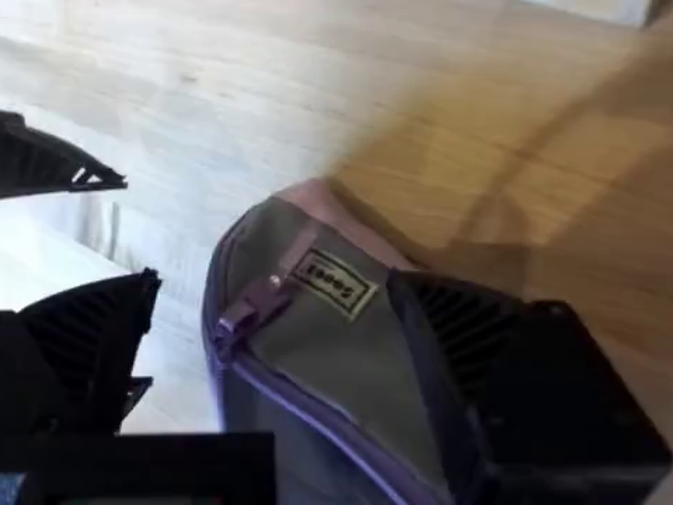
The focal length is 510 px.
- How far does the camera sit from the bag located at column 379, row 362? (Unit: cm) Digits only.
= 20.6
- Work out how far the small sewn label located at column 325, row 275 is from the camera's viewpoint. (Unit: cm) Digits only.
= 22.7
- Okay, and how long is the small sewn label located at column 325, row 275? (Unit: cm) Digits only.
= 3.4
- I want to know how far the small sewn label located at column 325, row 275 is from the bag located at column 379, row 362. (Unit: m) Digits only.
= 0.044
